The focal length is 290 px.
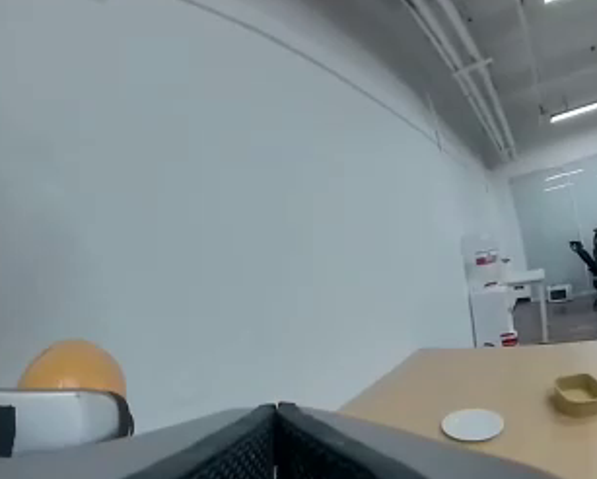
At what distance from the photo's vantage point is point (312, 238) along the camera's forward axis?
902 mm

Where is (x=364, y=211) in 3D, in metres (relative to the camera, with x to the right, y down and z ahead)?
(0.265, -0.114, 1.168)

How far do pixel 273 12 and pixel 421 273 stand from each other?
1.390m

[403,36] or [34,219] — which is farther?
[403,36]

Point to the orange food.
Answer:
(70, 370)

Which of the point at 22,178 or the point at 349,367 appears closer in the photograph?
the point at 22,178

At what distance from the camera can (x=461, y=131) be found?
350.6 cm

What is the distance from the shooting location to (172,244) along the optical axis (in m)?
0.578

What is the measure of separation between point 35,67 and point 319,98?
0.956 metres

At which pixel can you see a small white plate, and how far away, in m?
(471, 425), 0.561 m

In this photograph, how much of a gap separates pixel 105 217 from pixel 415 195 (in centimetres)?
155.0

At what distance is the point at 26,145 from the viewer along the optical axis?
1.317ft

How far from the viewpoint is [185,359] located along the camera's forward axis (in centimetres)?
54.1

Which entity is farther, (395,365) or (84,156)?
(395,365)

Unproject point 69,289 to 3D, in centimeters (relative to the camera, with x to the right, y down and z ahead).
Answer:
(-39.4, 8.2, 41.8)

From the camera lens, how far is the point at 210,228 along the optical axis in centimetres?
65.5

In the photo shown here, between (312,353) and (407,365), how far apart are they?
531mm

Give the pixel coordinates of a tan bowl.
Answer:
(578, 394)

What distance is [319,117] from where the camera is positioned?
43.05 inches

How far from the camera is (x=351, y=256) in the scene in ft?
3.396
